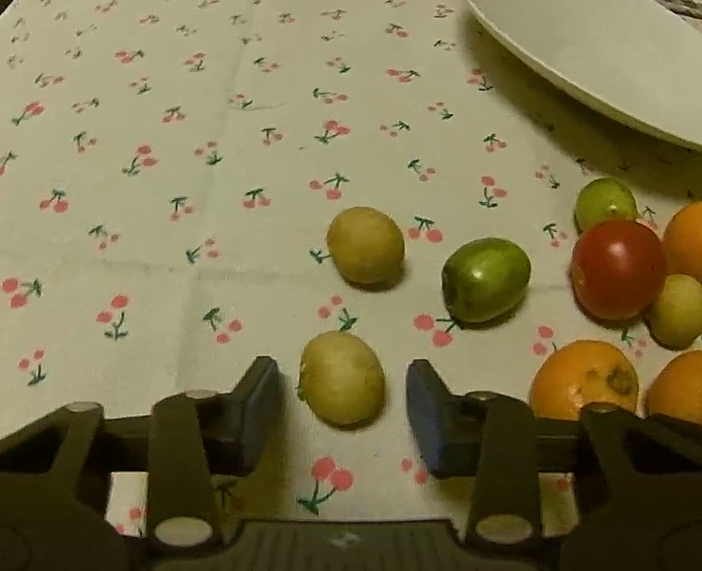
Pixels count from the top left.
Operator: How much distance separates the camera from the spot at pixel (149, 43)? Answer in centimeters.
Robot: The camera is 27.0 cm from the spot at pixel (149, 43).
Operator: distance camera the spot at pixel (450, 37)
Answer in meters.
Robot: Maybe 0.300 m.
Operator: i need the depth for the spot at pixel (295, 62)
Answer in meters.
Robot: Roughly 0.272 m from the viewpoint.
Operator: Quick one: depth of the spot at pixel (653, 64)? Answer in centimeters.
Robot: The spot at pixel (653, 64) sits about 30.8 cm away.
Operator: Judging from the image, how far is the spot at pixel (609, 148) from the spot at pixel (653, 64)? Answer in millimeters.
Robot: Straight line: 117 mm.
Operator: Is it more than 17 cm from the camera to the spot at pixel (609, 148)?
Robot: Yes.
